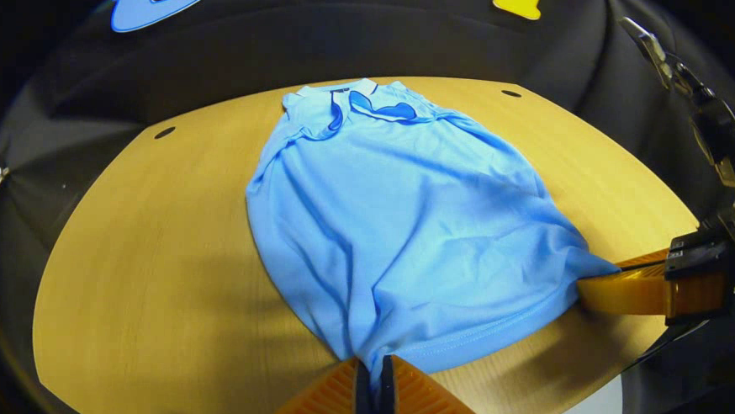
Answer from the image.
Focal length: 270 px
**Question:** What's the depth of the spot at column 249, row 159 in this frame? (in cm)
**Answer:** 32.1 cm.

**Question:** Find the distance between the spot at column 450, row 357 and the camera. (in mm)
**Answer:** 125 mm.

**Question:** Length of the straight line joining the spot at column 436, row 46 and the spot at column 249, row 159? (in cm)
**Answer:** 55.7 cm.

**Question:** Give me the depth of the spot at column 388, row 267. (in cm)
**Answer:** 17.8 cm.

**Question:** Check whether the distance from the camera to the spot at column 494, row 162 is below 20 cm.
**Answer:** Nope.

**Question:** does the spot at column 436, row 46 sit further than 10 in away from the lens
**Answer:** Yep.

